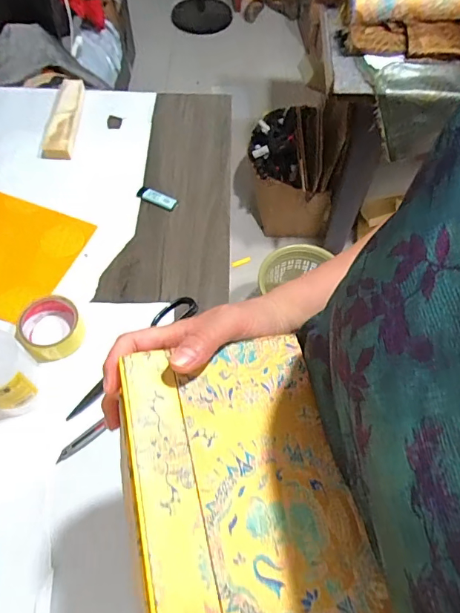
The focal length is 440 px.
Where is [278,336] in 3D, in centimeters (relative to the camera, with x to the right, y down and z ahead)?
(3.5, 2.2, 31.7)

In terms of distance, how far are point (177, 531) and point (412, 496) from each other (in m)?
0.13

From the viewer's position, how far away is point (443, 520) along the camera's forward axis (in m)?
0.15

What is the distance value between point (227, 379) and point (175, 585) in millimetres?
118

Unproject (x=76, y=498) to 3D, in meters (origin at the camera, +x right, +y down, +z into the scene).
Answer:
(-0.195, 0.242, 0.553)

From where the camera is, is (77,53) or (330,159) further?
(77,53)

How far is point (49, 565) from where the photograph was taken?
1.683 ft

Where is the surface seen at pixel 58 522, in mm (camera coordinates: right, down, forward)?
(-211, 266, 537)

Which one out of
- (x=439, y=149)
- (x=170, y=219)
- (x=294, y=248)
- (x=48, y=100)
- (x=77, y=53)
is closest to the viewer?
(x=439, y=149)

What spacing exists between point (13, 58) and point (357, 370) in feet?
4.50

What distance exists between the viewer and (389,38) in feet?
3.48

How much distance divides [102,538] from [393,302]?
0.51m

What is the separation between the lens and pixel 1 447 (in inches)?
22.96

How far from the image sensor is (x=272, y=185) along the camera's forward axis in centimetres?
152.4

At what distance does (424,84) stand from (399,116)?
0.09m

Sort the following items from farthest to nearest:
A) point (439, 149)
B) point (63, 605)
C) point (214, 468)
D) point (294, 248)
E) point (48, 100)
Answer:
point (294, 248) > point (48, 100) > point (63, 605) > point (214, 468) > point (439, 149)

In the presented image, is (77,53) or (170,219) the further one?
(77,53)

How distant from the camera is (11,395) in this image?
0.56m

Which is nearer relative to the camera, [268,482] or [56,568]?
[268,482]

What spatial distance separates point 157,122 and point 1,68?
630 millimetres

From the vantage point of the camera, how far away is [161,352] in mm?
291

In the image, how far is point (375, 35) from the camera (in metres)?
1.06

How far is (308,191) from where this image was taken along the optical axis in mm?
1437
